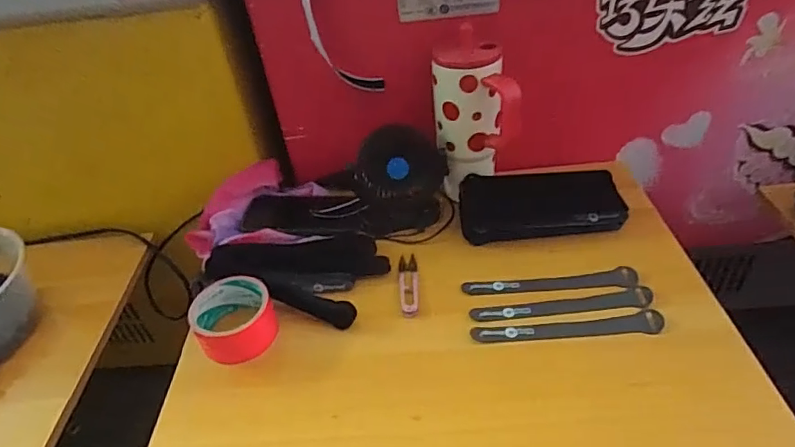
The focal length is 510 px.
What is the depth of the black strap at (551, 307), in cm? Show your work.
Opposite edges: (469, 313), (654, 296)
True size: about 20.5 cm
Apparent size = sqrt((654 - 469)^2 + (313 - 296)^2) = 186 px
Depth = focal length * true size / apparent size = 510 * 20.5 / 186 = 56.2 cm
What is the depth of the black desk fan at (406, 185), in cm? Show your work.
Opposite edges: (395, 123), (395, 232)
True size: about 14.3 cm
Apparent size = 232 - 123 = 109 px
Depth = focal length * true size / apparent size = 510 * 14.3 / 109 = 66.9 cm
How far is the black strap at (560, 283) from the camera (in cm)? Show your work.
Opposite edges: (460, 285), (638, 275)
True size: about 20.6 cm
Apparent size = sqrt((638 - 460)^2 + (285 - 275)^2) = 178 px
Depth = focal length * true size / apparent size = 510 * 20.6 / 178 = 59.0 cm
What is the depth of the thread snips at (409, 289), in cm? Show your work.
Opposite edges: (409, 255), (412, 316)
True size: about 7.4 cm
Apparent size = sqrt((412 - 409)^2 + (316 - 255)^2) = 61 px
Depth = focal length * true size / apparent size = 510 * 7.4 / 61 = 61.9 cm
